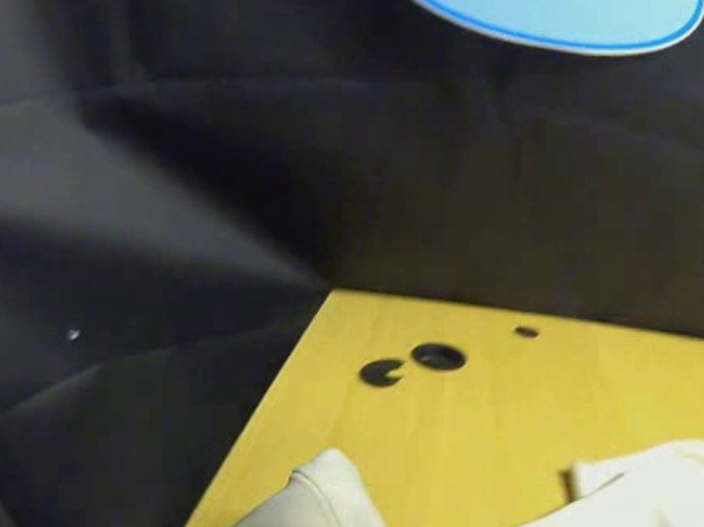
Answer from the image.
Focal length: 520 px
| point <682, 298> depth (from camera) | 492 millimeters. |
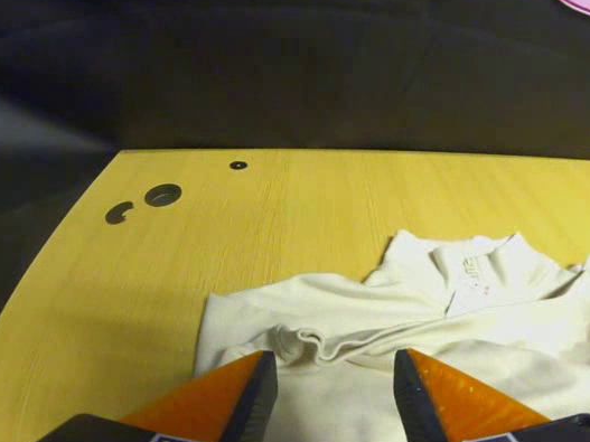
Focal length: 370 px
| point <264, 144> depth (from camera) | 548 millimeters. |
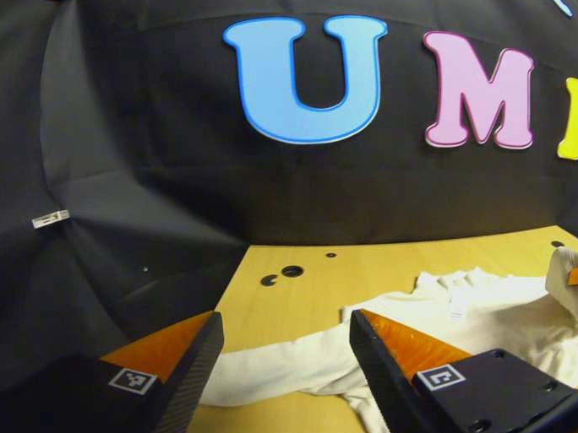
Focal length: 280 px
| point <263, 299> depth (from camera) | 541 millimeters. |
